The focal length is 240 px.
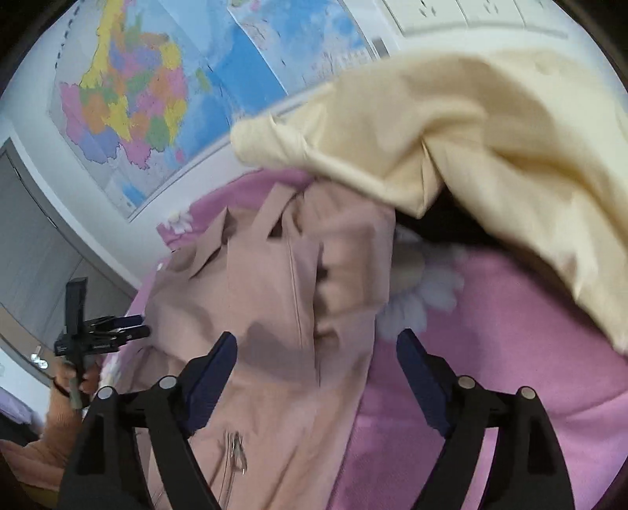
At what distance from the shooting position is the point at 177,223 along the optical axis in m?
0.577

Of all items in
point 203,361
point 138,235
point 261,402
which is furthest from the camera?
point 138,235

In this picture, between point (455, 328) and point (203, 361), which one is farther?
point (455, 328)

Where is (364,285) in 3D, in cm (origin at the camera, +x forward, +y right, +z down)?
(18.0, 3.7, 1.2)

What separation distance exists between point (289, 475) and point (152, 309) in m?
0.305

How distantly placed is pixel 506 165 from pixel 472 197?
28 millimetres

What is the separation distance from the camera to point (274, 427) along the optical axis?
0.553ft

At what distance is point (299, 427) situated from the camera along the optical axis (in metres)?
0.161

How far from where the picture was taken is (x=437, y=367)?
0.077 m

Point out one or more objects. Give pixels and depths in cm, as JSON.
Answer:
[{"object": "sheet", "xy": [491, 352], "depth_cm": 12.8}, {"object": "cream-yellow garment", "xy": [491, 157], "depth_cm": 9.5}]

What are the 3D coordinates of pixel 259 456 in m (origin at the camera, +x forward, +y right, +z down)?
(0.153, -0.046, 0.156)

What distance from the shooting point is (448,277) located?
0.596ft

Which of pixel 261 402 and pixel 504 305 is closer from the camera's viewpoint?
pixel 504 305

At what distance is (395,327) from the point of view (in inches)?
7.12

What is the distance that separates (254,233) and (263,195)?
14.4 centimetres

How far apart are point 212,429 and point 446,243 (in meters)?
0.288

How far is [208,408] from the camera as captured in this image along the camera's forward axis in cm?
7.3

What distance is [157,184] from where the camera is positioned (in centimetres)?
49.3
